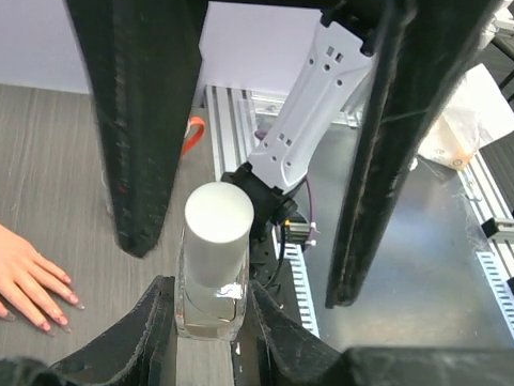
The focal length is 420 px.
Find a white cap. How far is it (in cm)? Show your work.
Location: (218, 213)
Endpoints: (184, 233), (248, 236)
Span in the image = sqrt((248 - 184)**2 + (236 - 233)**2) = 64 px
Actual span ~ 1.5 cm
Distance from the camera = focal length * actual span / span in the image = 420 * 1.5 / 64 = 9.8 cm
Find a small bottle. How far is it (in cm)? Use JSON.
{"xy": [211, 293], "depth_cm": 11.3}
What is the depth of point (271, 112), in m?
0.80
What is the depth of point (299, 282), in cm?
62.0
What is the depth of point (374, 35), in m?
0.35
